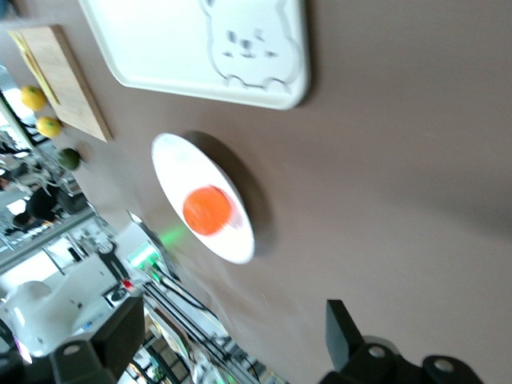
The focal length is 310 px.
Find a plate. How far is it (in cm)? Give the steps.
Position in the image: (173, 165)
Edge pixels: (158, 136), (251, 259)
Size in pixels = √((251 - 158)² + (259 - 136)²) = 154 px
Actual size ≈ 21.6 cm
Depth = focal length · actual size / size in pixels = 310 · 21.6 / 154 = 43.5 cm
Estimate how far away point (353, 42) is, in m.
0.21
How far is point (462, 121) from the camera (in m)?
0.19
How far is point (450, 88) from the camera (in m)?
0.18
